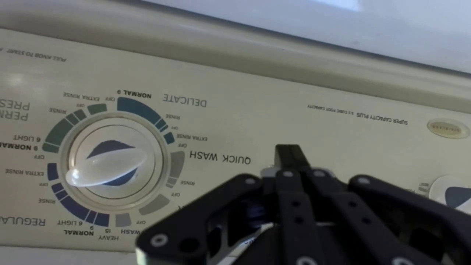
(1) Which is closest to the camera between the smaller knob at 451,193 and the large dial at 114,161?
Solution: The large dial
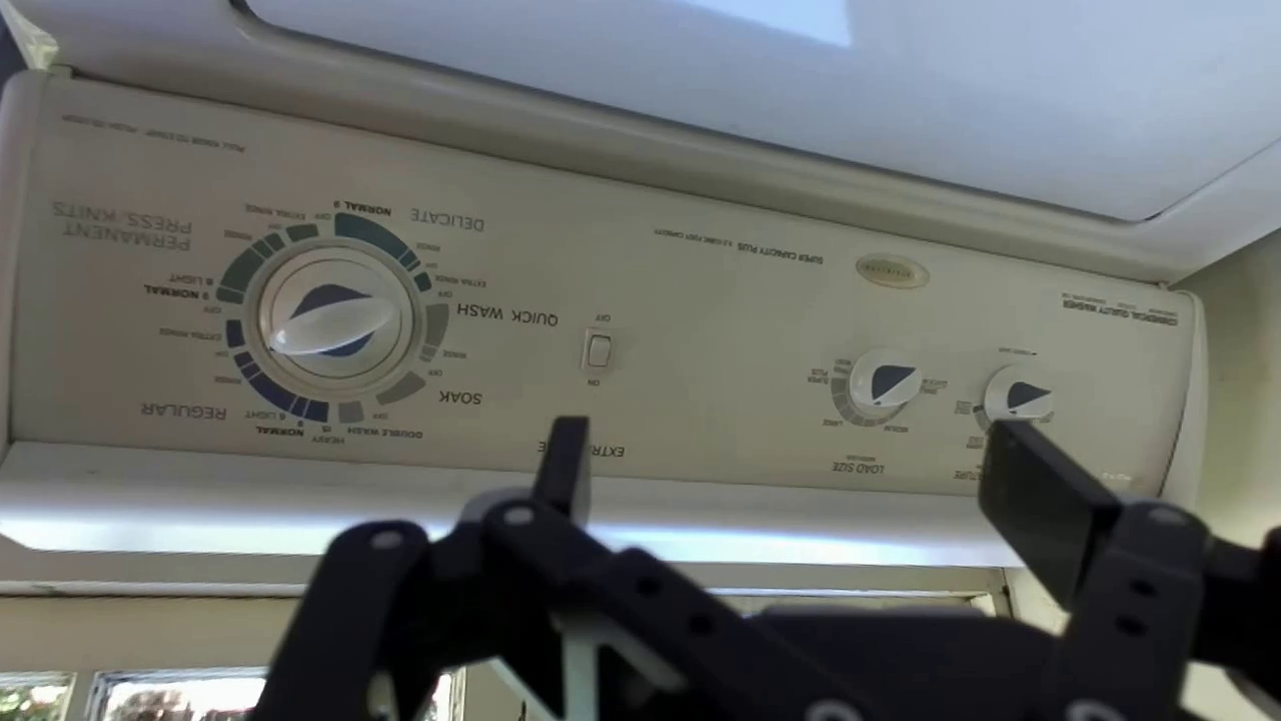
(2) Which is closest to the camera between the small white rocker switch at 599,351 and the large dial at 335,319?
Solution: The large dial
